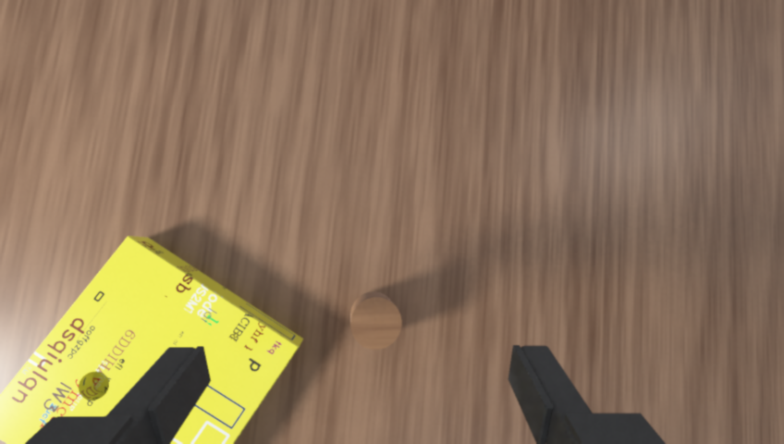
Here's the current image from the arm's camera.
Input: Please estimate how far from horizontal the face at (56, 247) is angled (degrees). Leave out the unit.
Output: 0
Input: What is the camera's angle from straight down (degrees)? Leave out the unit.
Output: 9
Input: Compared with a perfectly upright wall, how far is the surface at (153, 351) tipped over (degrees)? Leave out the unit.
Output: 90
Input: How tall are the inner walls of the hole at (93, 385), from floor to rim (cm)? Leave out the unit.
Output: 0.9
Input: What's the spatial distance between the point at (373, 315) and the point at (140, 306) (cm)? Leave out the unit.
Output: 11.2
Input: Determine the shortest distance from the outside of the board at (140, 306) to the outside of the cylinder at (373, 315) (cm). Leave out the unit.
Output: 2.8
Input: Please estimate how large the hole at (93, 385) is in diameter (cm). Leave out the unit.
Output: 1.3
